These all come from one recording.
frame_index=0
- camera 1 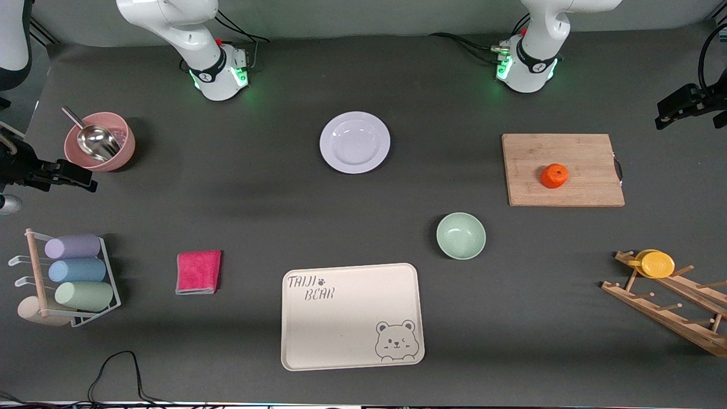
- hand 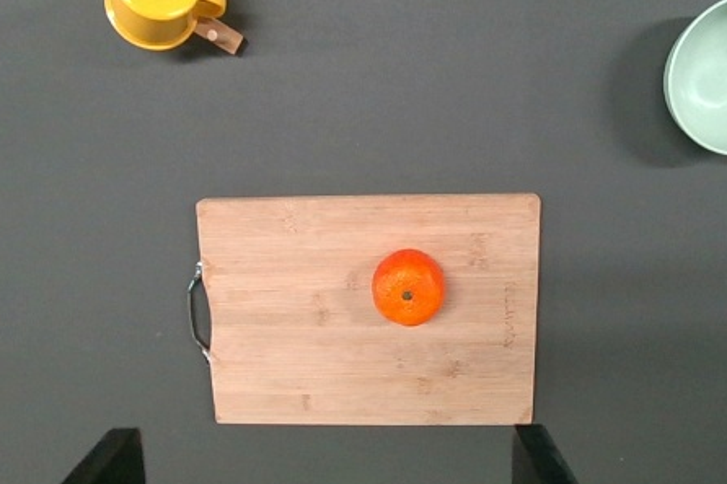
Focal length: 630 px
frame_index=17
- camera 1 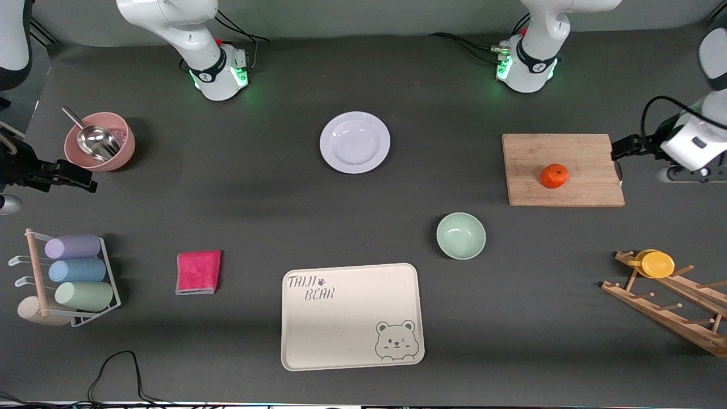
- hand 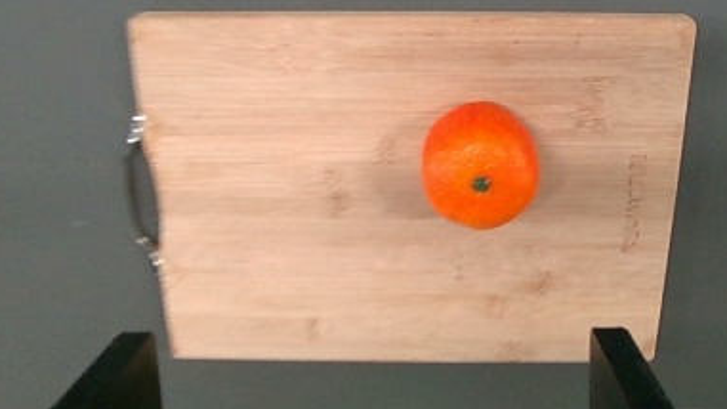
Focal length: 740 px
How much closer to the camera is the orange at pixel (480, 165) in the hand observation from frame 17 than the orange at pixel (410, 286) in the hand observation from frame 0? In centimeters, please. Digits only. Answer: 16.3
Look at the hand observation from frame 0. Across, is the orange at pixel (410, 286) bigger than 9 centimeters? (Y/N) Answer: N
